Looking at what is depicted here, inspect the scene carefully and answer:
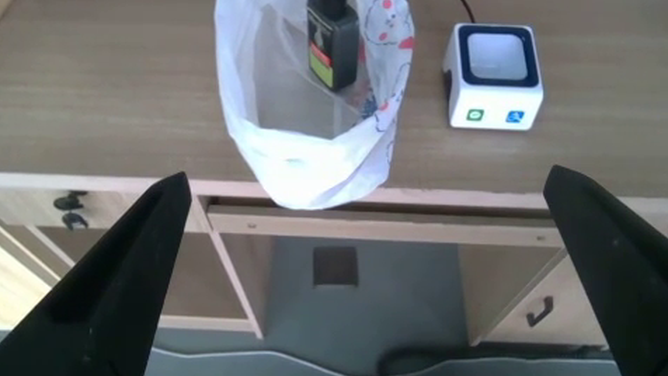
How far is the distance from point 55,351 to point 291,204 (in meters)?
0.394

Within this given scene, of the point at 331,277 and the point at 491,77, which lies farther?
the point at 331,277

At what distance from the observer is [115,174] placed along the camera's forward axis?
508mm

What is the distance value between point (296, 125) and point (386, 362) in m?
0.751

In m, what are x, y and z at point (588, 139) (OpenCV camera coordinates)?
(0.298, -0.056, 0.560)

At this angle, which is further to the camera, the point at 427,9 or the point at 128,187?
the point at 427,9

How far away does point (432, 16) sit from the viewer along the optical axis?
2.258 ft

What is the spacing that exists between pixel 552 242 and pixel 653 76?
25.2 cm

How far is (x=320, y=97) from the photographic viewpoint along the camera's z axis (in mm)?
582

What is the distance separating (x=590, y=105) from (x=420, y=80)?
0.691 ft

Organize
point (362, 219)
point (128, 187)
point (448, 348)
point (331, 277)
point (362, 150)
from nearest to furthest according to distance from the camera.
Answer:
point (362, 150) → point (128, 187) → point (362, 219) → point (448, 348) → point (331, 277)

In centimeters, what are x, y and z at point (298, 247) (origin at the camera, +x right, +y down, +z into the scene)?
(-10.1, 16.6, 128.3)

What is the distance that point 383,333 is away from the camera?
1.140 meters

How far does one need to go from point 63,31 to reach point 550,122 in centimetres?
65.7

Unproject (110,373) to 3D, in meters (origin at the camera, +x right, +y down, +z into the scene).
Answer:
(-0.042, 0.034, 0.084)

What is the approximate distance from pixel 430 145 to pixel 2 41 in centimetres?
59.1

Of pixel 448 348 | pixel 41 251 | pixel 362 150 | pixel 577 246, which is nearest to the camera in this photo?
pixel 577 246

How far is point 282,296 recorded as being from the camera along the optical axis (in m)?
1.191

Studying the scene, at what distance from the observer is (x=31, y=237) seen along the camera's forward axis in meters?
0.725

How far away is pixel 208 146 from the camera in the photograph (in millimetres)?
536

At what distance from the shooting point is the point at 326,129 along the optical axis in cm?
55.4

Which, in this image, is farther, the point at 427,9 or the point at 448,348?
the point at 448,348

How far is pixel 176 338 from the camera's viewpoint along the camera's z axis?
112.0 cm
